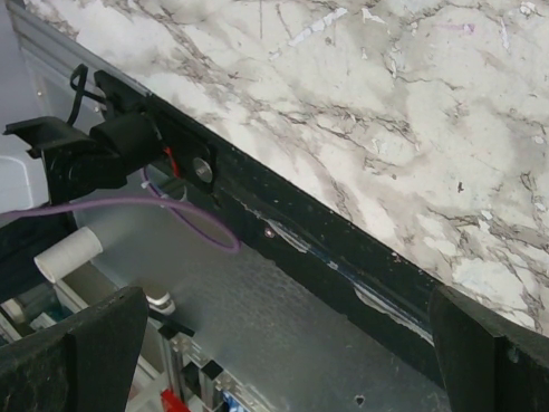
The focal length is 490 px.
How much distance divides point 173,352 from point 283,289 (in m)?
0.458

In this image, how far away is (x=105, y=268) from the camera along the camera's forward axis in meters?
1.023

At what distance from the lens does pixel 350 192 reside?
410mm

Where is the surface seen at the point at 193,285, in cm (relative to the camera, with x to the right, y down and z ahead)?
(-12.3, 12.2, 74.5)

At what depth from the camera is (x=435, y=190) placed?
347 mm

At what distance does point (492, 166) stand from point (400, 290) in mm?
163

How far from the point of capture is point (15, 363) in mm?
87

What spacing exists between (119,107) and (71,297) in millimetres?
2017

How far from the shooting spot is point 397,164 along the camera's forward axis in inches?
14.16

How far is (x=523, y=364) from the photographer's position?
83 millimetres

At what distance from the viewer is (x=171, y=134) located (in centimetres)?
54.5

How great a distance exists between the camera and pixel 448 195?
1.122 ft

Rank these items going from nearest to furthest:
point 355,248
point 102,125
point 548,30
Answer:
point 548,30 → point 355,248 → point 102,125

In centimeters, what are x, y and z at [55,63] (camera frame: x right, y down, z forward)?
(-28.8, -18.8, 66.7)

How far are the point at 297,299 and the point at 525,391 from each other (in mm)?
483

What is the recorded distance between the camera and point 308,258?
497 mm

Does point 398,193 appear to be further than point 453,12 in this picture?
Yes

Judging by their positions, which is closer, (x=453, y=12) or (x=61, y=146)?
(x=453, y=12)

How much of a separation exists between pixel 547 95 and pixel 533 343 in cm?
21.8

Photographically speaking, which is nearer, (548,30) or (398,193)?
(548,30)

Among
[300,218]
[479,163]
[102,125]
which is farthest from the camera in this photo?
[102,125]

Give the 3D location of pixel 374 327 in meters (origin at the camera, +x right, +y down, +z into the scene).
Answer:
(0.101, 0.124, 0.480)

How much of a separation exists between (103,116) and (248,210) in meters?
0.249
